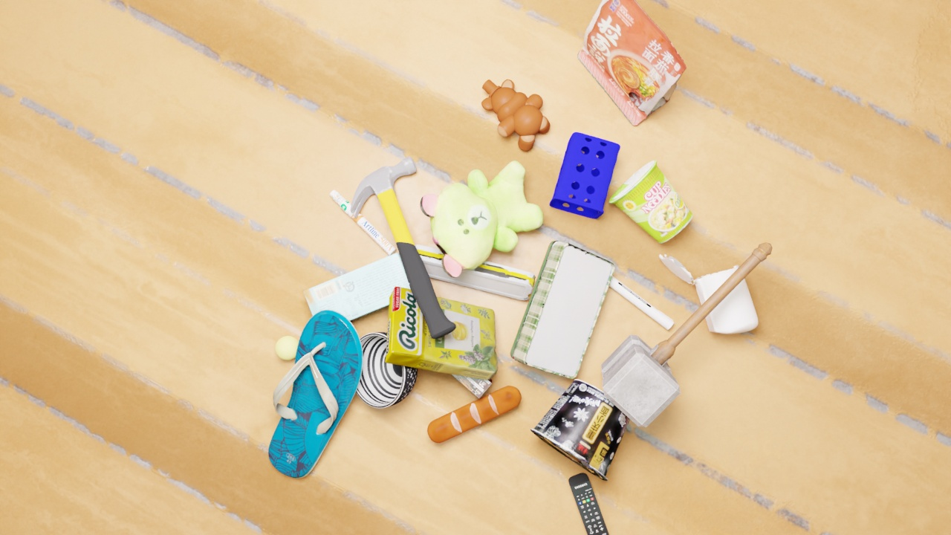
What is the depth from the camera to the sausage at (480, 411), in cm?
111.2
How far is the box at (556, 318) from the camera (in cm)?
109.2
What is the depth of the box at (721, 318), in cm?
109.5
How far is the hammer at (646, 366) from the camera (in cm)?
102.1
